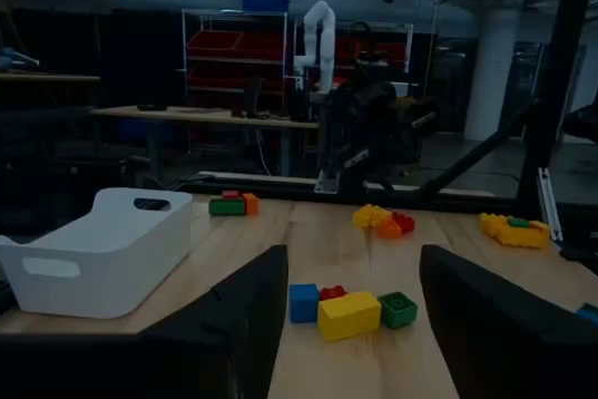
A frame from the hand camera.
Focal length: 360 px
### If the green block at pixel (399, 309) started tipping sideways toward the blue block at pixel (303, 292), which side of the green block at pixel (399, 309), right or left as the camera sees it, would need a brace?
Left.

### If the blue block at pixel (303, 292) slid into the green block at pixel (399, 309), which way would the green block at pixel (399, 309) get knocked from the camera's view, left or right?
Right.

